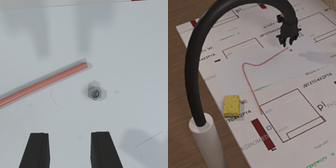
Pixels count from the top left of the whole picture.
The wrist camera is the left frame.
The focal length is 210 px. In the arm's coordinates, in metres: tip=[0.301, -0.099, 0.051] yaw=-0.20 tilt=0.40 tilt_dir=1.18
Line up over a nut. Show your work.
Nut: at (97, 96)
Spot straight below the gripper: (63, 120)
Offset right in the picture ~ 0.027 m
Offset up in the picture ~ 0.019 m
Picture right, in the arm's axes = (cos(yaw), sin(yaw)) = (cos(-0.20), sin(-0.20)) = (0.980, -0.199)
Picture up, in the arm's axes = (-sin(yaw), cos(yaw)) = (0.199, 0.980)
Move = offset right * picture right + offset up * picture up = 0.027 * (0.980, -0.199) + 0.019 * (0.199, 0.980) = (0.030, 0.013) m
New position = tip + move = (0.301, -0.099) + (0.030, 0.013) = (0.331, -0.086) m
Distance to move = sqrt(0.030**2 + 0.013**2) = 0.033 m
Already lined up (within 0.02 m)? 0.033 >= 0.02, so no
